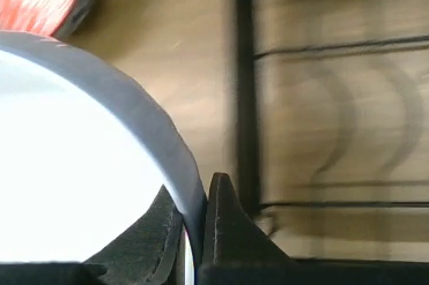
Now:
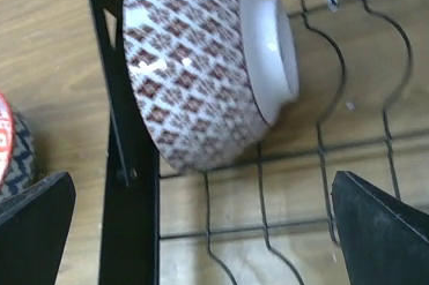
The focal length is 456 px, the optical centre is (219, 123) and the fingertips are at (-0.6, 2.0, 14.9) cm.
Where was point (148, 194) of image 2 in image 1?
[249, 8]
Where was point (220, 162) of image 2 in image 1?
out of view
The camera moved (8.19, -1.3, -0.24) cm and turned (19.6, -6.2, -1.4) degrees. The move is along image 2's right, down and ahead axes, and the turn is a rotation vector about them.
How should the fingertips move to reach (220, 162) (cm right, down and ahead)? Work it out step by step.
Same point in image 1: out of view, so can't triangulate
Estimated depth ≈ 23.2 cm
Right of the camera = (x - centre x) * depth / focal length = (220 - 219) * 23.2 / 456 = 0.1 cm
Down from the camera = (y - centre y) * depth / focal length = (162 - 123) * 23.2 / 456 = 2.0 cm
From the fingertips = (right, down, depth) - fingertips = (0.1, 2.0, 23.2) - (-0.6, 2.0, 14.9) = (0.7, 0.0, 8.3) cm
Would closing now pinch that exact spot? no
